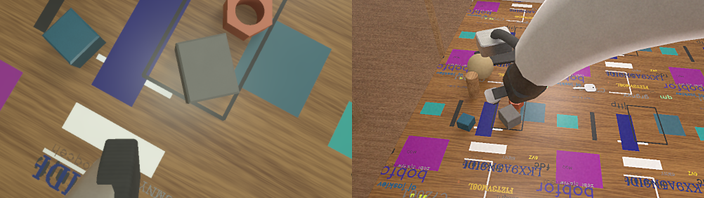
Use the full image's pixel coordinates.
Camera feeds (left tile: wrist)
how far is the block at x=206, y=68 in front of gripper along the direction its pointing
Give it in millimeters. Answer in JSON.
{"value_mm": 102}

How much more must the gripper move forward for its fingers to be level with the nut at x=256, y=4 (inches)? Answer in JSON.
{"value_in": 5.7}

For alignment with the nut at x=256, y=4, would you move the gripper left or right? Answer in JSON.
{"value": "right"}

